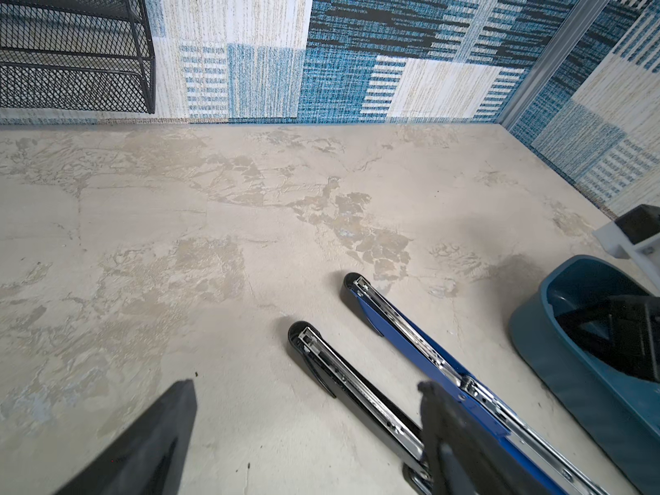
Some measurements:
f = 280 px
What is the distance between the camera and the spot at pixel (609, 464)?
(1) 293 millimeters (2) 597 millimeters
(1) 293 millimeters
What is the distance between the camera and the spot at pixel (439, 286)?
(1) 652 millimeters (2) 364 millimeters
(2) 364 millimeters
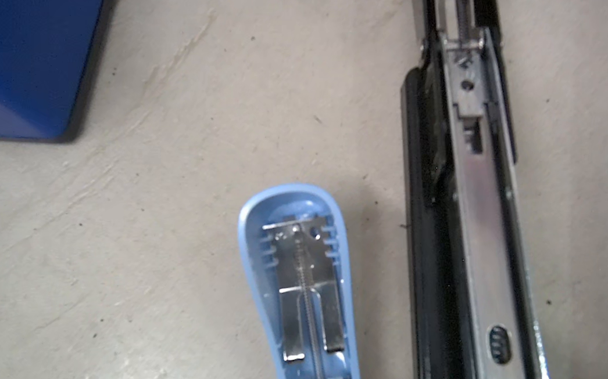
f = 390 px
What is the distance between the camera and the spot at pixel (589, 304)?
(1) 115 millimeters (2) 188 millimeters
(1) 115 millimeters
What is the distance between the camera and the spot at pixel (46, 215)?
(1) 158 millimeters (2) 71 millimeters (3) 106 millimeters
(1) 158 millimeters
